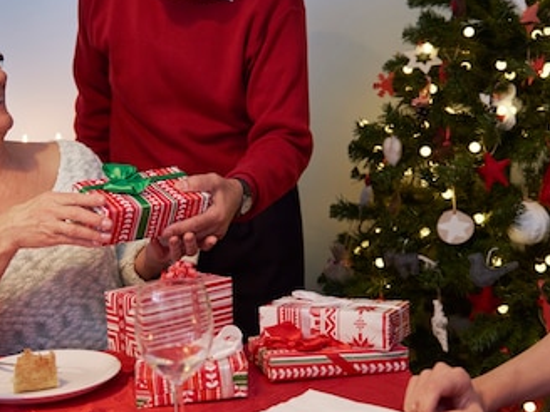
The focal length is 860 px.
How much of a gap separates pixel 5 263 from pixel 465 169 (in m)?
1.75

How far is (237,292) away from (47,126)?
167 centimetres

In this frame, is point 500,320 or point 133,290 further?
point 500,320

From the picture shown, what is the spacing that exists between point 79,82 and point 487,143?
1429 mm

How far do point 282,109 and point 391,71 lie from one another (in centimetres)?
107

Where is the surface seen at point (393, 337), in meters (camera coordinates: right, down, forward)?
(0.21, 0.23, 1.53)

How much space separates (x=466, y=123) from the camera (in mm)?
3169

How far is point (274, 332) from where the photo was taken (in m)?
1.55

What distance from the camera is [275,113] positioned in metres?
2.42

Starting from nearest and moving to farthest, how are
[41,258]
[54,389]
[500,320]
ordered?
[54,389] → [41,258] → [500,320]

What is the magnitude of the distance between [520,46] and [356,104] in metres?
0.93

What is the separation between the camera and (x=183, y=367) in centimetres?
113

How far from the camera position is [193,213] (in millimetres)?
1862

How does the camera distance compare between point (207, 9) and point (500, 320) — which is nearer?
point (207, 9)

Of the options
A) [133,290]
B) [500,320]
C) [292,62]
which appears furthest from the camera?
[500,320]

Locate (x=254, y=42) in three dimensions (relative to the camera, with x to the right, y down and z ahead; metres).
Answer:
(-0.06, -0.46, 2.45)

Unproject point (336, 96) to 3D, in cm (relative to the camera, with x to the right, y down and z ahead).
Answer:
(28, -50, 392)

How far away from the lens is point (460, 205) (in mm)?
3146

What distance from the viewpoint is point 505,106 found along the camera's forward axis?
3.09 metres

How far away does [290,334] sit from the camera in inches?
60.5

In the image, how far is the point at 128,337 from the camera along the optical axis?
5.39 feet

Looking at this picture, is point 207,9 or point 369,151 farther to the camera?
point 369,151

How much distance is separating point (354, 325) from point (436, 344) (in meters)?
1.87
